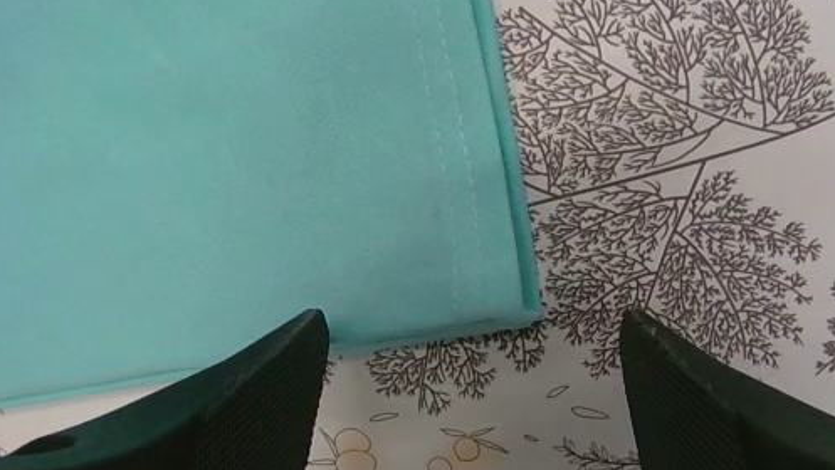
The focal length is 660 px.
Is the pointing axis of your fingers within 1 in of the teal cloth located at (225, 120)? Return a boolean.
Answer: false
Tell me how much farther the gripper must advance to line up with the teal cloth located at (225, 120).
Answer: Looks like 4.6 cm.
